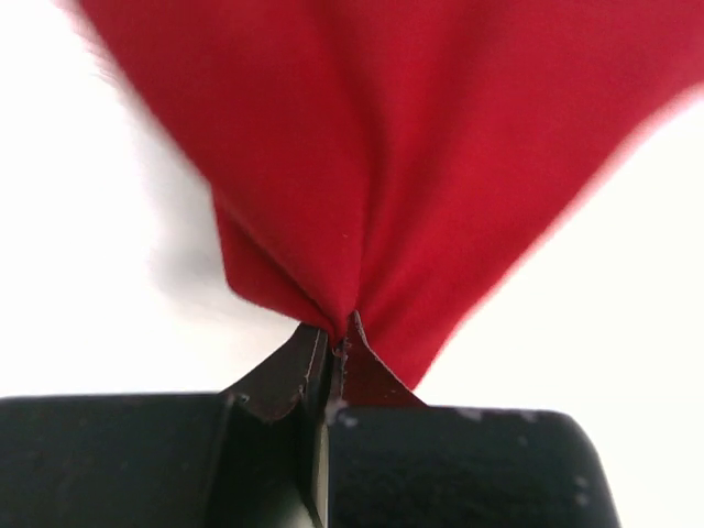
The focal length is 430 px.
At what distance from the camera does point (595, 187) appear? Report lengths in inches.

The range from the camera to point (595, 187) is 10.0 in.

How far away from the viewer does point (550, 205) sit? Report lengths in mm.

The range from the camera to point (550, 205) is 225 mm.

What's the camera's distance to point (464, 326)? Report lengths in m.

The distance between the lens and point (464, 326) is 0.253 m.

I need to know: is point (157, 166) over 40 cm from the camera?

No

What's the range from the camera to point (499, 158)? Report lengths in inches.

Looking through the camera, point (499, 158) is about 8.1 in away.

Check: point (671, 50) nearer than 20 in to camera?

Yes

